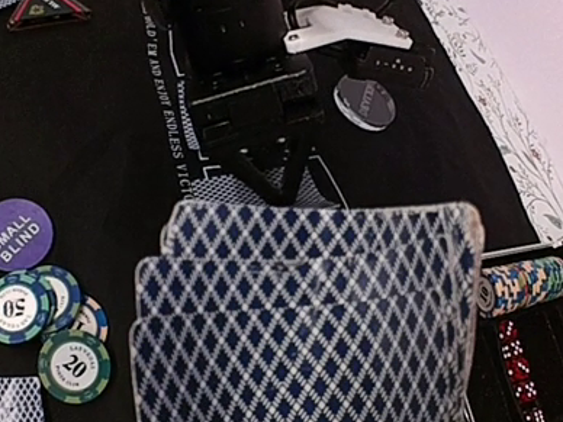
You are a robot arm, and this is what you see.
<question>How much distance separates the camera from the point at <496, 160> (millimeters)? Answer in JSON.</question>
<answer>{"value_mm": 485}</answer>
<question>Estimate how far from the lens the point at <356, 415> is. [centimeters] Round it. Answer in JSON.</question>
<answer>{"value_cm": 6}</answer>
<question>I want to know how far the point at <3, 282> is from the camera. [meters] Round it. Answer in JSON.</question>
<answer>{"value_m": 0.24}</answer>
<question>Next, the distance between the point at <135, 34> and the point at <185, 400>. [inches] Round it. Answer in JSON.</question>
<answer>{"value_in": 14}</answer>
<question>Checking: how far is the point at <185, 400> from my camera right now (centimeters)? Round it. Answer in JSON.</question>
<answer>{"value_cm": 6}</answer>
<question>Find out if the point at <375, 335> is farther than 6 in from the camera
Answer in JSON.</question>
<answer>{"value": false}</answer>
